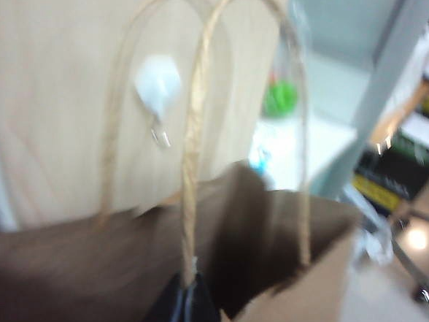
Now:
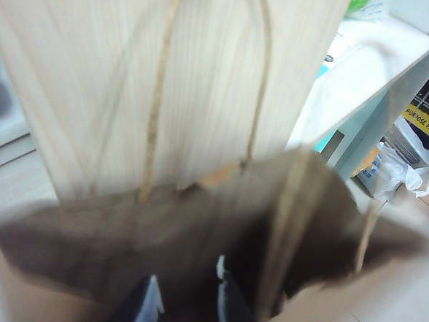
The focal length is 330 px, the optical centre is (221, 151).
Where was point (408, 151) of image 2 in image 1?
[364, 219]
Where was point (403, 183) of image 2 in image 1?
[364, 250]
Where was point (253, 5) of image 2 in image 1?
[181, 158]
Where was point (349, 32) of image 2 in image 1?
[284, 129]
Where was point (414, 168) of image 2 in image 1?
[372, 233]
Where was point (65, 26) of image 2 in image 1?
[61, 195]
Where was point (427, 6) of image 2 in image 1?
[343, 104]
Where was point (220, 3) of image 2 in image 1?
[158, 162]
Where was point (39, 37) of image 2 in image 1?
[46, 203]
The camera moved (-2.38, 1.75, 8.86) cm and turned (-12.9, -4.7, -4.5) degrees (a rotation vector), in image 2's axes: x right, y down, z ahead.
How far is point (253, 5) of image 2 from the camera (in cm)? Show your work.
Same point in image 1: (181, 158)
Lens distortion: small
Without the rotation = (181, 158) rotated by (12.9, 4.7, 4.5) degrees = (210, 81)
Disparity in y = 81 - 5 = 76 px
Pixels from centre = 81 - 151 = -70 px
Depth = (focal length * move down - pixels from centre * move ahead) / disparity = (330 * 1.75 - (-70) * 8.86) / 76 = (577.5 - (-620.2)) / 76 = 1197.7 / 76 = 15.8 cm
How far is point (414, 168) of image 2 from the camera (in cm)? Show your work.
Same point in image 1: (372, 233)
Lens distortion: small
Without the rotation = (372, 233) rotated by (12.9, 4.7, 4.5) degrees = (396, 171)
Disparity in x = 396 - 414 = -18 px
Pixels from centre = 396 - 221 = 175 px
Depth = (focal length * move right - pixels from centre * move ahead) / disparity = (330 * (-2.38) - 175 * 8.86) / (-18) = (-785.4 - 1550.5) / (-18) = -2335.9 / (-18) = 129.8 cm
